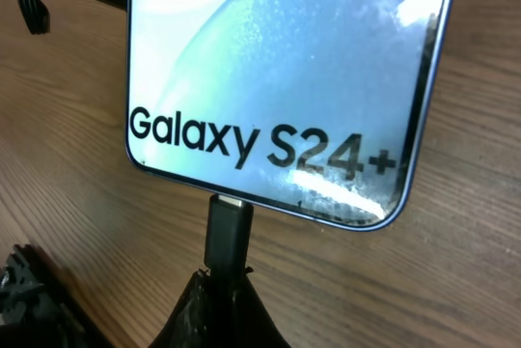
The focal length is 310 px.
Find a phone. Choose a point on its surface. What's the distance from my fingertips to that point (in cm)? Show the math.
Where the fingertips would meet: pixel (226, 287), depth ≈ 9.5 cm
Phone: pixel (281, 86), depth ≈ 6.7 cm
Ahead = object depth − fingertip depth = 6.7 − 9.5 = -2.8 cm
Right of the fingertips ≈ 1.2 cm
Down from the fingertips ≈ -5.3 cm
Straight-line distance = √(ahead² + right² + down²) = √((-2.8)² + 1.2² + (-5.3)²) = 6.1 cm
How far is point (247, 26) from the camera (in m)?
0.067
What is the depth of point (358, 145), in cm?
6.4
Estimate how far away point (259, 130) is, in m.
0.070
